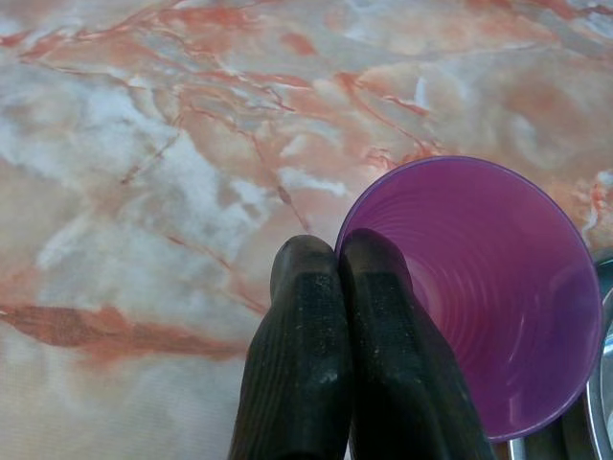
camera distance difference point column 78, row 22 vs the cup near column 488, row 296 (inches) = 4.9
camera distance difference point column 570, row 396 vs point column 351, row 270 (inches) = 0.8
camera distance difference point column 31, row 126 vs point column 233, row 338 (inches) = 1.6
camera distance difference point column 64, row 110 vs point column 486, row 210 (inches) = 3.9
